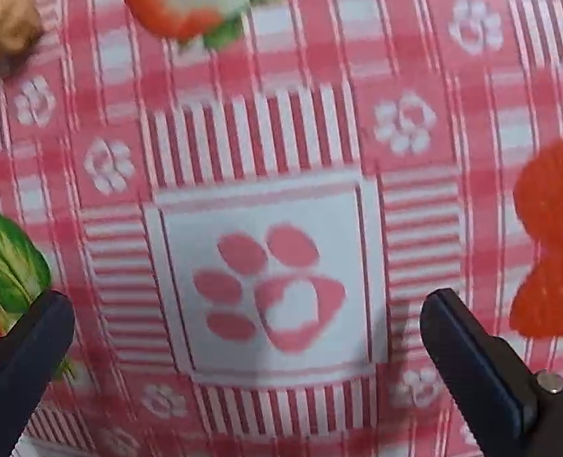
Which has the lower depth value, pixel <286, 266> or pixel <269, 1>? Pixel <269, 1>.
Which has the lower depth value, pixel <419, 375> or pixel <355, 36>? Pixel <355, 36>.
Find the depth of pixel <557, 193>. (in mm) 127 millimetres.
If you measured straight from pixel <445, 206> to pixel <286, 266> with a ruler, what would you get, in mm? 60 millimetres.
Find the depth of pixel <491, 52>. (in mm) 118 millimetres.
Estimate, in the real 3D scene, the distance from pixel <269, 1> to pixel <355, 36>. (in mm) 32 millimetres.
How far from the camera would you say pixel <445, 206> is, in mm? 135 millimetres.
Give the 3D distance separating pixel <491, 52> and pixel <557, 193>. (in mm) 56 millimetres.
